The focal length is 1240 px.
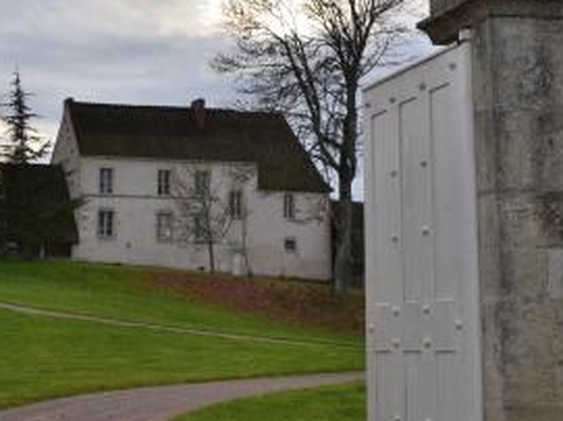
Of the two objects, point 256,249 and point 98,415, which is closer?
point 98,415

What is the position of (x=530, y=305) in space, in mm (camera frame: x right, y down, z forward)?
(1366, 524, 7081)

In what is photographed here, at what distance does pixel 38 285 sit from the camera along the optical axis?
44.4 metres

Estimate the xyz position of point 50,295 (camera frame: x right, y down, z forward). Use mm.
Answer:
(-7760, 2883, 41482)

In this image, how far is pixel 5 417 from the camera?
1868 centimetres

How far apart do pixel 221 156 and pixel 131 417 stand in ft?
131

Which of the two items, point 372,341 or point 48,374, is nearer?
point 372,341

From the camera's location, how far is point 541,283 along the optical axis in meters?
7.11

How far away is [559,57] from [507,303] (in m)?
1.44

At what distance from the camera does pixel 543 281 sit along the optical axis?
23.4ft

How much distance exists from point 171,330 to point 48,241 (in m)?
21.2

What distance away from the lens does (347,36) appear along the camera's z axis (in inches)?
1514

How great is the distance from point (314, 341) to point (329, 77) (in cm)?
822

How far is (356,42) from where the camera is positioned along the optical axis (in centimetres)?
3830

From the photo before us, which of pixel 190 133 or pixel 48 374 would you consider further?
pixel 190 133

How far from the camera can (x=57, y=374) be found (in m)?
24.8

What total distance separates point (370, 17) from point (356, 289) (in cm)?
1224

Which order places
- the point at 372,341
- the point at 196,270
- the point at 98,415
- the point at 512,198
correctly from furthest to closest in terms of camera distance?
the point at 196,270 > the point at 98,415 > the point at 372,341 > the point at 512,198

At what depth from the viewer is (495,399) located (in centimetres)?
704

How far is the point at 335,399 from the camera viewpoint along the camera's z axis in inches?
812

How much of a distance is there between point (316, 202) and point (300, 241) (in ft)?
6.92

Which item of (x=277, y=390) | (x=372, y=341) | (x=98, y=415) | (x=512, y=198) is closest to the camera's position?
(x=512, y=198)

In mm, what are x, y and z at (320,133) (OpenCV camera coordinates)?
(1204, -2389, 38810)
